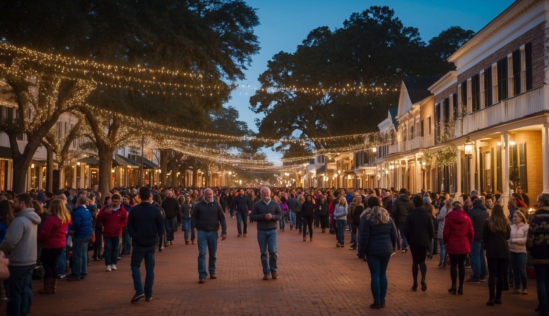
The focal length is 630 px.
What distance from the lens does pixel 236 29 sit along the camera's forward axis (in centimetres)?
3241

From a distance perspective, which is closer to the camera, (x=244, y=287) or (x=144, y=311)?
(x=144, y=311)

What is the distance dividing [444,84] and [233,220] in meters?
14.7

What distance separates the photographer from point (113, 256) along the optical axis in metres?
13.9

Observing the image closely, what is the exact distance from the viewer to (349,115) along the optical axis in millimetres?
58531

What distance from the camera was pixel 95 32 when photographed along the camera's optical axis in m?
23.0

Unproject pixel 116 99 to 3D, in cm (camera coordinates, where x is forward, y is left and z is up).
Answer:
(2830, 704, 262)

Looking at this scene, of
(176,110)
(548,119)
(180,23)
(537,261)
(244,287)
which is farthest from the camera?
(176,110)

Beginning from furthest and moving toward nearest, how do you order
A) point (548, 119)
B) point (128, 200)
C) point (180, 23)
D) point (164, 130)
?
point (164, 130), point (180, 23), point (548, 119), point (128, 200)

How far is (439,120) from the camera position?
36562 mm

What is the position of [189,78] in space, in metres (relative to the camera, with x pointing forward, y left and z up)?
(28.47, 3.80, 3.58)

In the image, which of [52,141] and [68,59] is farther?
[52,141]

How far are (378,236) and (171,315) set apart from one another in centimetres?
330

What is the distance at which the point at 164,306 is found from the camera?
9453 mm

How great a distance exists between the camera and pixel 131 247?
18469 mm

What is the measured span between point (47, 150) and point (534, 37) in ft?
83.0

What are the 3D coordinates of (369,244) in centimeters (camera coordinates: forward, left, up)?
(976, -146, -133)

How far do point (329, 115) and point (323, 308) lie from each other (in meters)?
52.0

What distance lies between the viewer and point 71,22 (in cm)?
2083

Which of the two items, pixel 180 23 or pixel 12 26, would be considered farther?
pixel 180 23

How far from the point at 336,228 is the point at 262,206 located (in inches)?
313

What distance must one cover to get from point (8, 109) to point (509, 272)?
32.4 metres

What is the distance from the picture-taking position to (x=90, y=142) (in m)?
44.6
